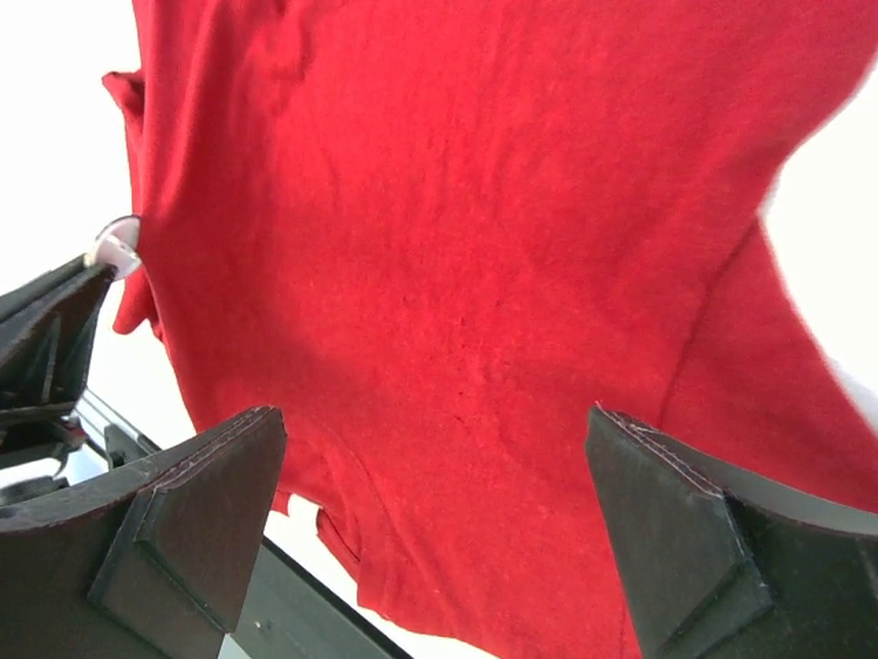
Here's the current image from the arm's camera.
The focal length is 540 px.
<question>Depth to the cloth at [449, 225], please. Report lengths in millimeters.</question>
<answer>Somewhere near 252mm.</answer>
